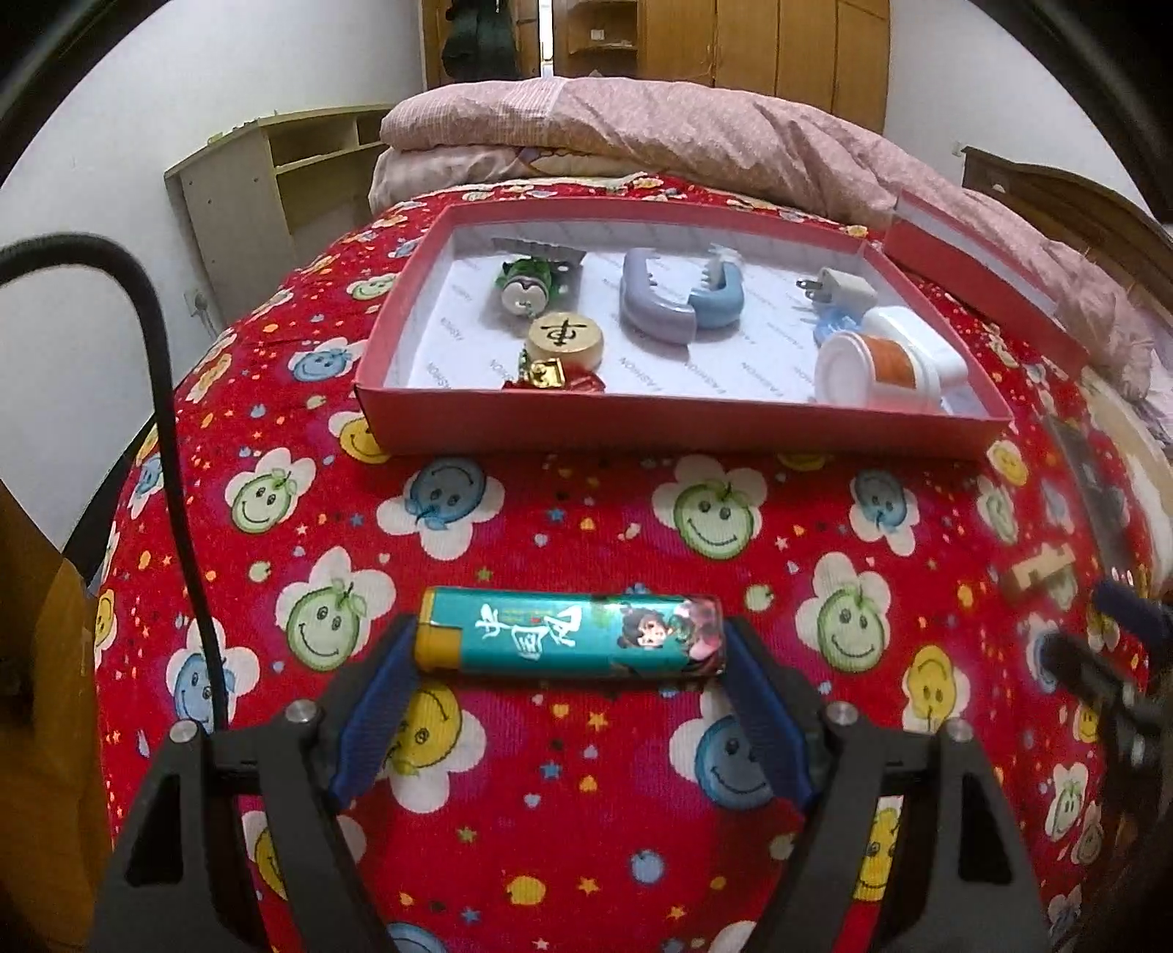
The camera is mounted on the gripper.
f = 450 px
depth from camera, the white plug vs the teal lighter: farther
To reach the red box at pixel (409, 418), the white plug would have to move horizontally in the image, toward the left.
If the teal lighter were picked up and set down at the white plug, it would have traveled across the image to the right.
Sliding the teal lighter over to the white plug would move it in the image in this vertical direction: up.
